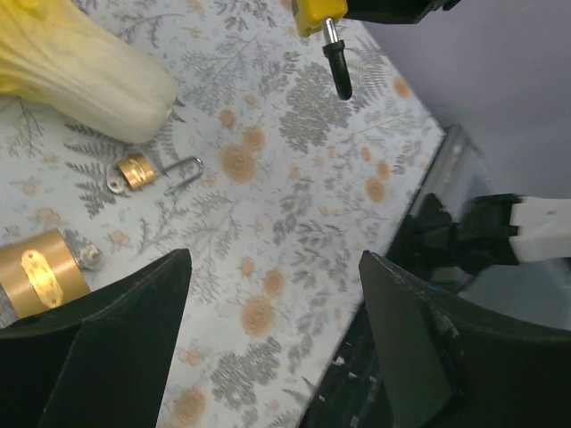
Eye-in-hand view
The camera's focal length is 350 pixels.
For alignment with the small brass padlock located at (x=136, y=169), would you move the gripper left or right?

Left

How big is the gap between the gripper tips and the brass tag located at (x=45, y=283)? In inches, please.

8.6 in

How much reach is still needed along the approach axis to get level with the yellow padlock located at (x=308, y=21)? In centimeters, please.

11.5 cm

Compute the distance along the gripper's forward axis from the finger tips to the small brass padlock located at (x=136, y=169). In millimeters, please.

163 mm

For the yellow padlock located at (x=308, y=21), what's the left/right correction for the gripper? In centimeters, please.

Right by 1.6 cm

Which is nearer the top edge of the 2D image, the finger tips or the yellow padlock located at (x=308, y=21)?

The yellow padlock located at (x=308, y=21)

